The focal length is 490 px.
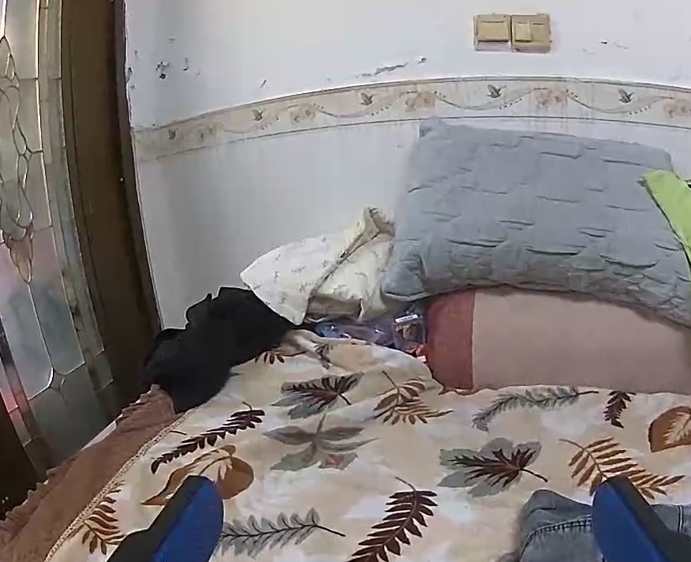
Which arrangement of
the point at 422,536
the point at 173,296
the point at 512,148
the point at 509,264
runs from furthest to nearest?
the point at 173,296
the point at 512,148
the point at 509,264
the point at 422,536

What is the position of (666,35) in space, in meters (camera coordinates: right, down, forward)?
(0.697, -0.598, 0.827)

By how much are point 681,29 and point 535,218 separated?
0.636 meters

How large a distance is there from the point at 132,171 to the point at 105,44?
39.7 centimetres

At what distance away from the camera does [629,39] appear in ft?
2.837

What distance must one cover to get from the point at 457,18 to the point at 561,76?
276 mm

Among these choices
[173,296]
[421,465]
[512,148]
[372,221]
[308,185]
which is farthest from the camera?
[173,296]

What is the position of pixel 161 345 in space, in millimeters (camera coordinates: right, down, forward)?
(-403, 129, 994)

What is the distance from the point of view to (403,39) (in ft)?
3.470

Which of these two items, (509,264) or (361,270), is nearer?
(509,264)

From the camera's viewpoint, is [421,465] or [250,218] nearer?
[421,465]

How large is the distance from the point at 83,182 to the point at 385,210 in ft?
2.638

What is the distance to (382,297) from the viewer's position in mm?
929

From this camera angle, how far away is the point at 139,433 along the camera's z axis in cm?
75.6

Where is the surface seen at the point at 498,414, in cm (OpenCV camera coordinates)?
(25.3, 21.9, 75.4)

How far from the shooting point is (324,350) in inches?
37.08

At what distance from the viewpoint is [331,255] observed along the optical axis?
3.265ft

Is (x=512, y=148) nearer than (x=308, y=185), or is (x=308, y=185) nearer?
(x=512, y=148)

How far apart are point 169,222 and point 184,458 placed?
0.914 m

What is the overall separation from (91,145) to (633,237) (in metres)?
1.303

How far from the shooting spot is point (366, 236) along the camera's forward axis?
1025mm

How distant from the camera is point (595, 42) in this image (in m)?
0.898

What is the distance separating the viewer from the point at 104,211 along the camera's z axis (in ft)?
4.021
